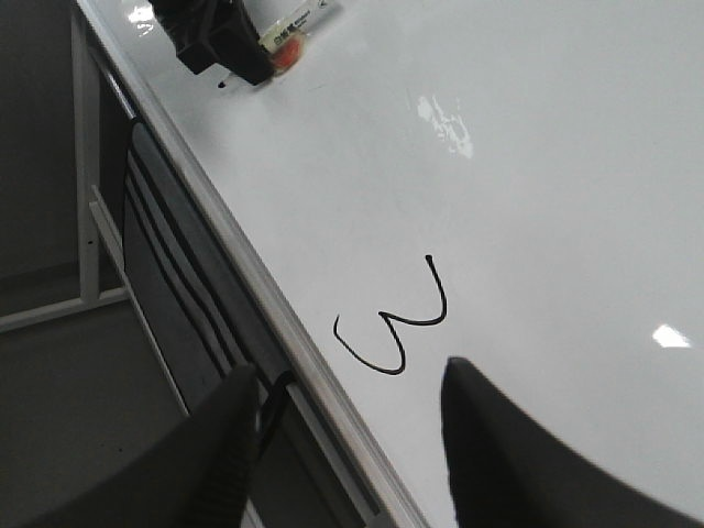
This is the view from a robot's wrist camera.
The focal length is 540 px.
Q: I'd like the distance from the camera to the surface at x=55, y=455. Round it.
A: About 1.04 m from the camera.
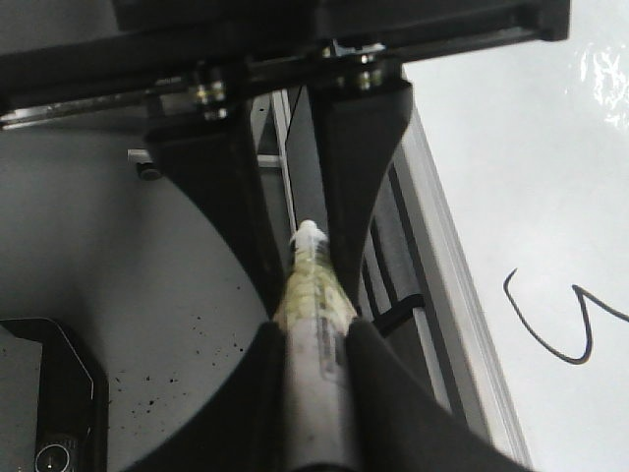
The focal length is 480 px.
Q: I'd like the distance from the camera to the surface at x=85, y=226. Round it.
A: About 1.10 m from the camera.
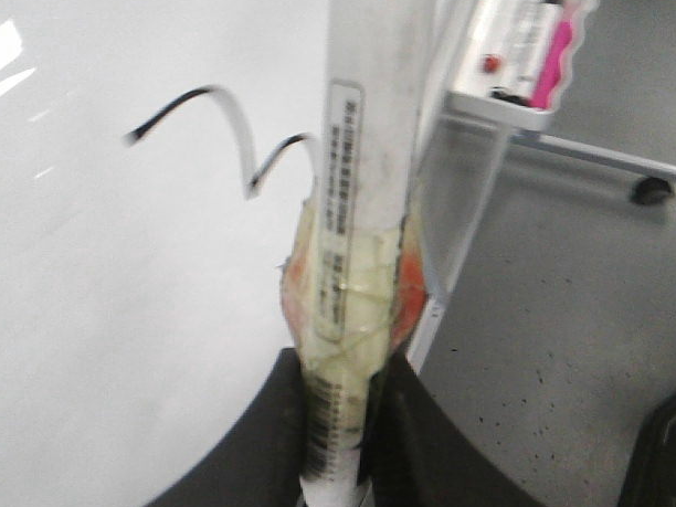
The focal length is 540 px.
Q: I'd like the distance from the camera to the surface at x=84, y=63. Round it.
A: About 0.18 m from the camera.
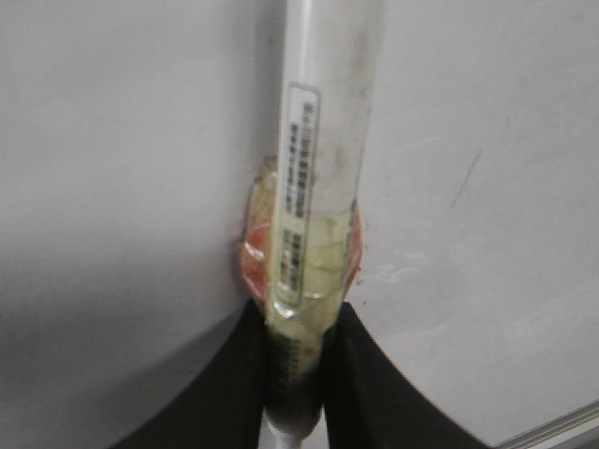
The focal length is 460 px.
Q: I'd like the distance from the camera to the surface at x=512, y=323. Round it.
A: About 0.14 m from the camera.
